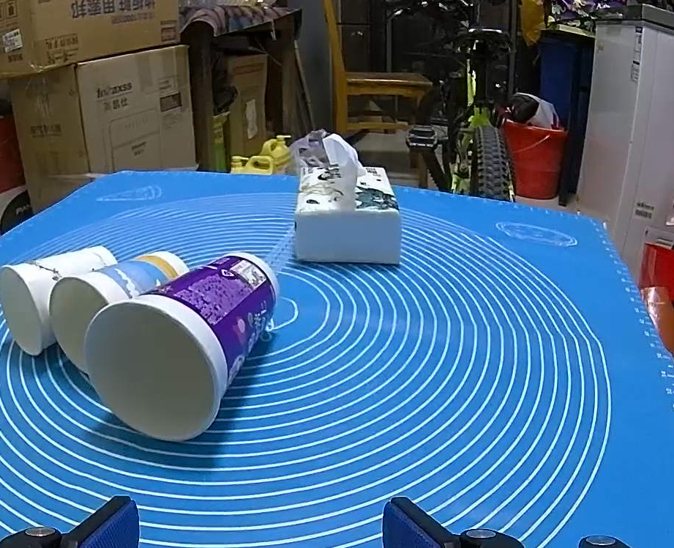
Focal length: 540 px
### Compare the depth of the surface at x=482, y=512 and the surface at x=594, y=33; which is closer to the camera?
the surface at x=482, y=512

### Compare the depth of the surface at x=575, y=121 and the surface at x=356, y=444; which is closer to the camera?
the surface at x=356, y=444

### Compare the depth of the surface at x=306, y=144 and the surface at x=366, y=491; which is closer to the camera?
the surface at x=366, y=491

### At what distance from the camera does the surface at x=625, y=339 appear? Report lengths in cm.
39.0 cm

